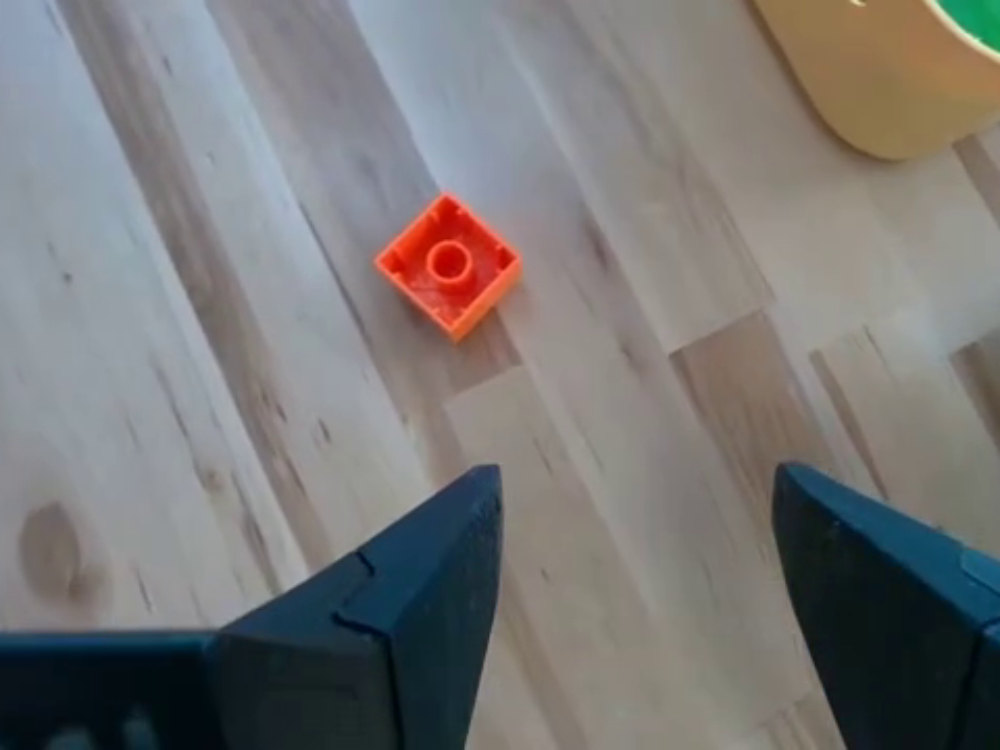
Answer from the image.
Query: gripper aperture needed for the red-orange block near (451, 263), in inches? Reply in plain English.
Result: From the image, the width of the red-orange block near (451, 263) is estimated at 1.4 inches.
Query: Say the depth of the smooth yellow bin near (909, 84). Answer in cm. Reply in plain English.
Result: In this image, the depth of the smooth yellow bin near (909, 84) is roughly 19.2 centimeters.
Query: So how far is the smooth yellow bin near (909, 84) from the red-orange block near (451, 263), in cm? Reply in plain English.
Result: Taking depth into account, the smooth yellow bin near (909, 84) and the red-orange block near (451, 263) are 14.4 centimeters apart.
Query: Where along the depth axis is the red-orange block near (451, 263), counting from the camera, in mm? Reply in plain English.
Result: Seen from the camera, the red-orange block near (451, 263) lies at a depth of 211 millimeters.
